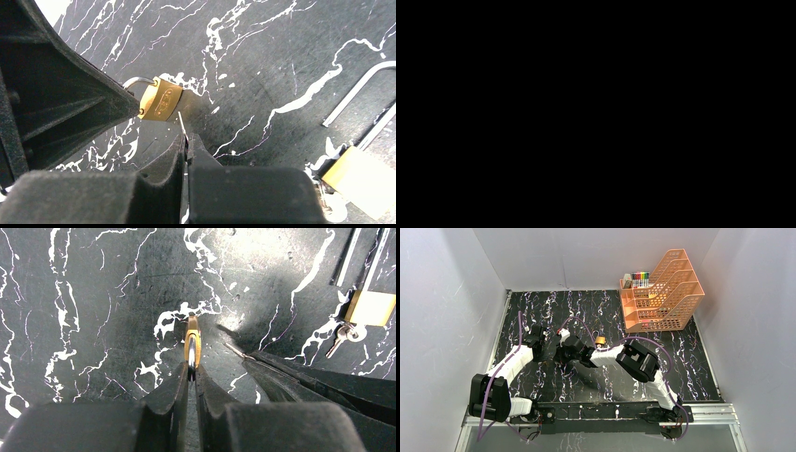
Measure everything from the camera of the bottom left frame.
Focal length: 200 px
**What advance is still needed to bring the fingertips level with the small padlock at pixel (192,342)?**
1.2cm

